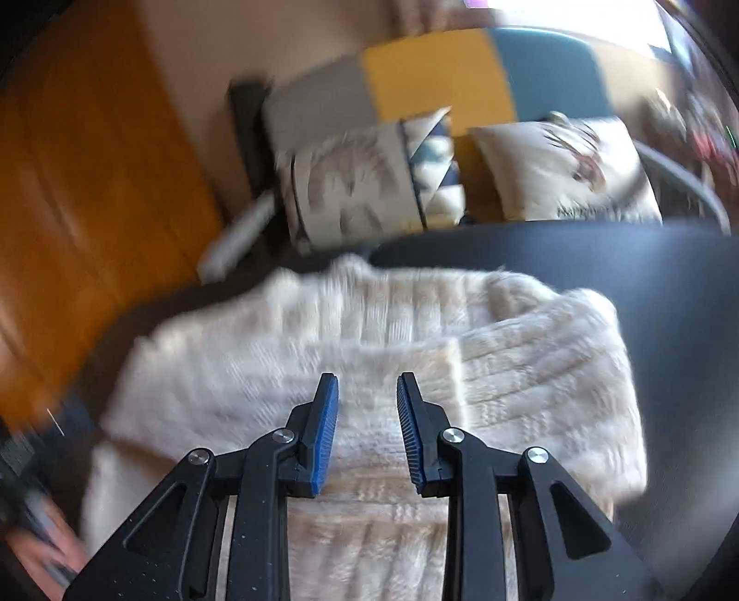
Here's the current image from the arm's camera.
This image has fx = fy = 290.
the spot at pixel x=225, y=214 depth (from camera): 130.1 centimeters.
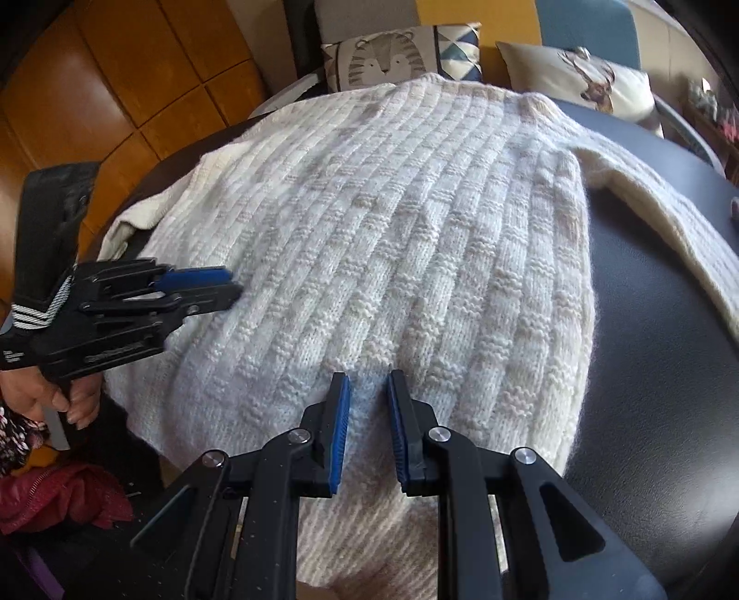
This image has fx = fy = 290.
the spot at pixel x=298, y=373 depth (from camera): 12.3 centimeters.
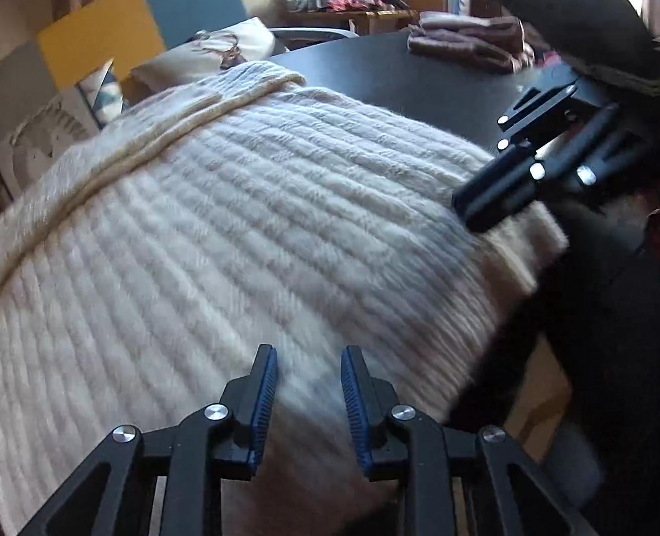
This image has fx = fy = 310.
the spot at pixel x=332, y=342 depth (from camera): 12.9 centimeters.
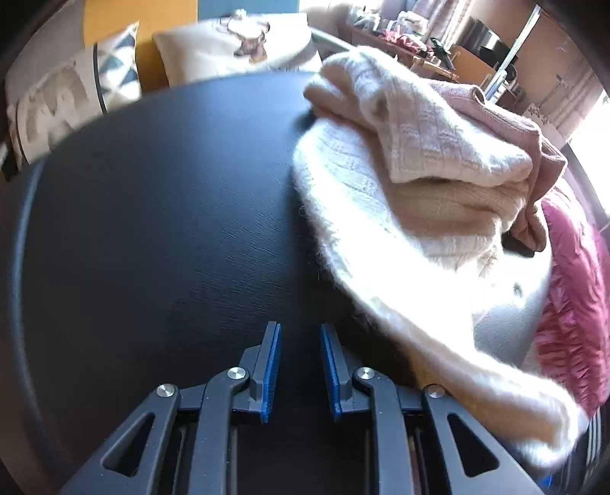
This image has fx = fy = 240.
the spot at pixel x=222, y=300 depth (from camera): 14.2 centimeters.
